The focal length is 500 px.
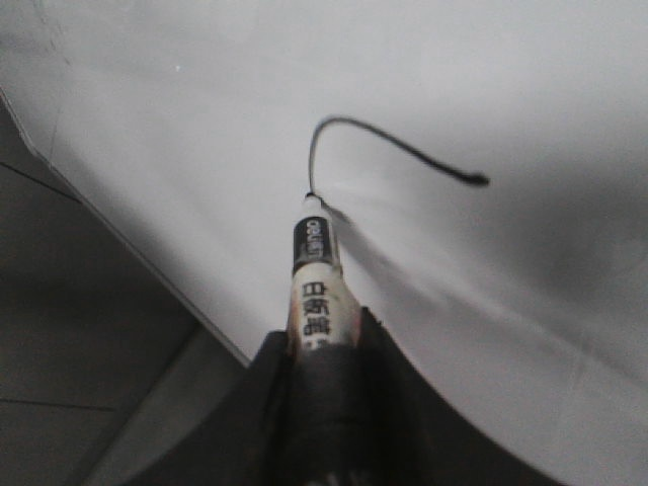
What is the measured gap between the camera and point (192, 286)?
17.21 inches

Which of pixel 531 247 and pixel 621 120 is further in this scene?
pixel 531 247

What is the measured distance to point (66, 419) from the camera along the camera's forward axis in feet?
3.753

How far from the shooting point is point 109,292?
1060mm

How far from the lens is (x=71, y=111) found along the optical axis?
41.0 cm

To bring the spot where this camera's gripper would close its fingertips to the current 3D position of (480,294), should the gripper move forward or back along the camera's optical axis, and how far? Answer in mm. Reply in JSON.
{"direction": "forward", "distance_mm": 39}

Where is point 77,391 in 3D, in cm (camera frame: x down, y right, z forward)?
(36.0, -54.7, 113.1)

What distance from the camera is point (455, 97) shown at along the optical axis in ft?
0.406

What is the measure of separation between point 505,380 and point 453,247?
53mm

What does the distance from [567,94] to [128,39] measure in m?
0.222

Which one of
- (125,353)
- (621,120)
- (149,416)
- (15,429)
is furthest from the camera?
(149,416)

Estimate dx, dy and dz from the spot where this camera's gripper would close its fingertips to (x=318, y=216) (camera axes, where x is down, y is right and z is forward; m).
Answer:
(-0.037, -0.004, 0.050)

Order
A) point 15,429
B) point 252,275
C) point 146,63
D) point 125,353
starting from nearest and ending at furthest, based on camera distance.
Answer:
point 146,63 → point 252,275 → point 15,429 → point 125,353

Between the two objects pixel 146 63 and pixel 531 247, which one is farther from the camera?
pixel 146 63

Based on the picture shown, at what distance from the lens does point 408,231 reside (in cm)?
16.7

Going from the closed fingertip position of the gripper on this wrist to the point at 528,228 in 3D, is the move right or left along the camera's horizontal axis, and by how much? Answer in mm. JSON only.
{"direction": "right", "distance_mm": 50}

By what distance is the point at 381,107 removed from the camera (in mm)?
145

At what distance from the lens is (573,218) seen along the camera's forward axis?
115 mm

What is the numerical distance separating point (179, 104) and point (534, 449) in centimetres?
21.5

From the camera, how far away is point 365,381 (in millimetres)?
89

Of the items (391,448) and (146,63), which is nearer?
(391,448)

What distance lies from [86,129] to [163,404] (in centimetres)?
108.1

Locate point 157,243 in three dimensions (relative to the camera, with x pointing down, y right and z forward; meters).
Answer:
(0.011, -0.147, 0.449)

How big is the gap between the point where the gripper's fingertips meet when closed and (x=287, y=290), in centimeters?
16.2

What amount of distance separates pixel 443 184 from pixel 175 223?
26.8 centimetres

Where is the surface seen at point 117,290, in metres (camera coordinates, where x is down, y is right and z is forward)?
(0.126, -0.434, 1.073)

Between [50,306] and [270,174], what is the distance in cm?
91.8
